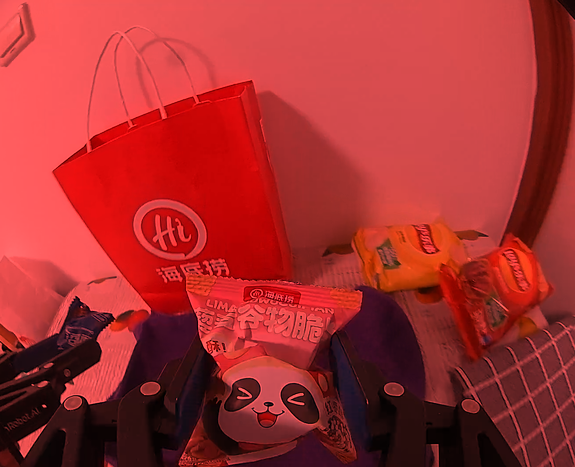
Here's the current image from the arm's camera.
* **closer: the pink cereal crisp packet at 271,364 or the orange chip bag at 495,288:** The pink cereal crisp packet.
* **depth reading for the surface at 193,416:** 6.9 centimetres.
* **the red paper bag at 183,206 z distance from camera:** 25.4 centimetres.
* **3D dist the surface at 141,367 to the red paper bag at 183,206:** 21.5 centimetres.
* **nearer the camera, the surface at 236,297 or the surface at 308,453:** The surface at 236,297.
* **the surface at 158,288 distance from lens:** 33.7 centimetres.
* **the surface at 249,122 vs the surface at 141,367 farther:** The surface at 141,367.
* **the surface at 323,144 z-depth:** 34.7 centimetres.
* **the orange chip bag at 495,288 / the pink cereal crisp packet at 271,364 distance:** 31.7 centimetres.
